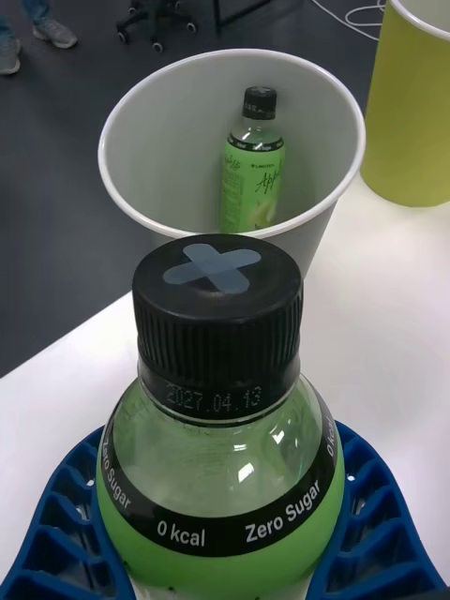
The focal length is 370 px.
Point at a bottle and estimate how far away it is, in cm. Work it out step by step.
Location: (252, 172)
Edge pixels: (224, 157), (282, 164)
Span in the image = √((282 - 224)² + (164 - 157)²) = 58 px
True span ≈ 5.8 cm
Depth = focal length × true span / span in the image = 370 × 5.8 / 58 = 37.0 cm
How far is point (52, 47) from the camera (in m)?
2.02
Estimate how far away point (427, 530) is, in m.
0.35
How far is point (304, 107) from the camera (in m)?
0.34
